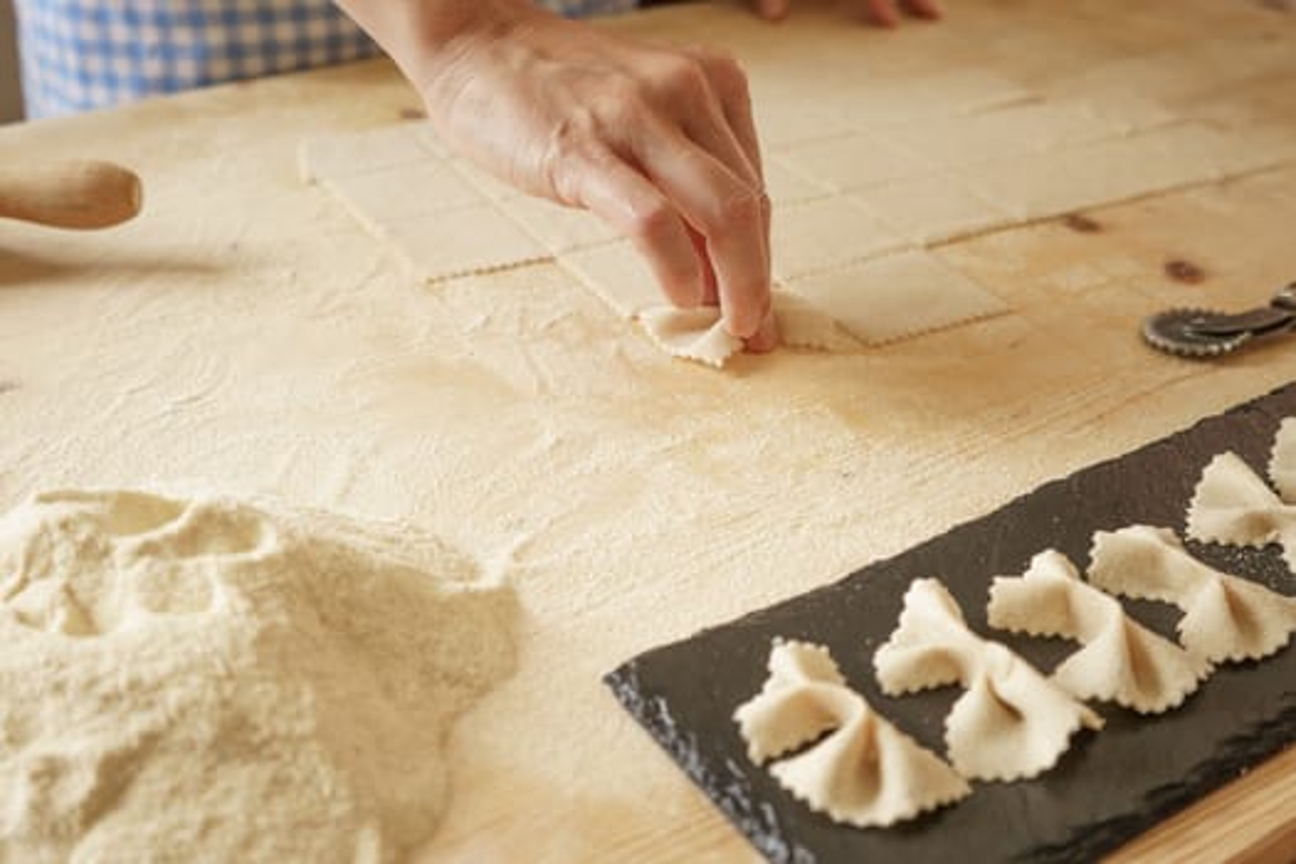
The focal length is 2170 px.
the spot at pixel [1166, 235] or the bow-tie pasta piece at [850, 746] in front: The bow-tie pasta piece at [850, 746].
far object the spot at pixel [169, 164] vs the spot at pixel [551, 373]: The spot at pixel [169, 164].
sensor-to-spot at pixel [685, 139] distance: 33 inches.
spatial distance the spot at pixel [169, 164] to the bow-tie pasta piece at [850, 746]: 18 inches.
